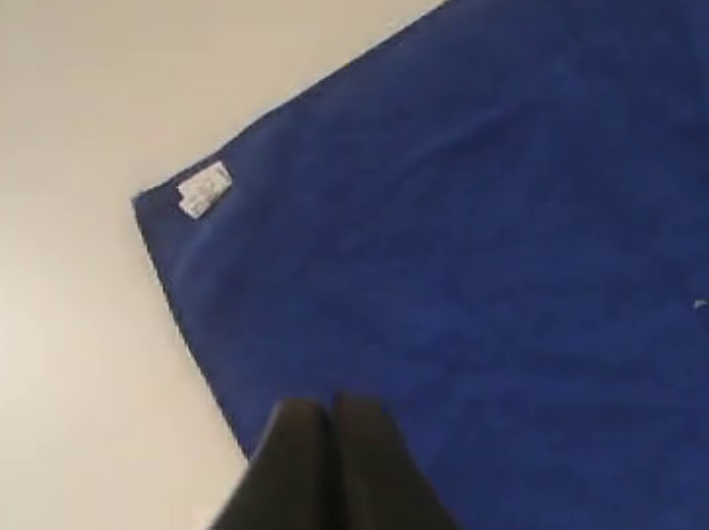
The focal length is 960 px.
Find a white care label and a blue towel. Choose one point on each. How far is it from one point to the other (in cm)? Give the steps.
White care label: at (207, 185), depth ≈ 51.6 cm
Blue towel: at (613, 220), depth ≈ 44.7 cm
Difference across the image ≈ 19.6 cm
Depth difference = 51.6 - 44.7 = 6.9 cm
Total distance = sqrt(difference across the image^2 + depth difference^2) = sqrt(19.6^2 + 6.9^2) = 20.8 cm
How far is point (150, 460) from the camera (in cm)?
48.6
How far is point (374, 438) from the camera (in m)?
0.104
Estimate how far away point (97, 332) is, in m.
0.518
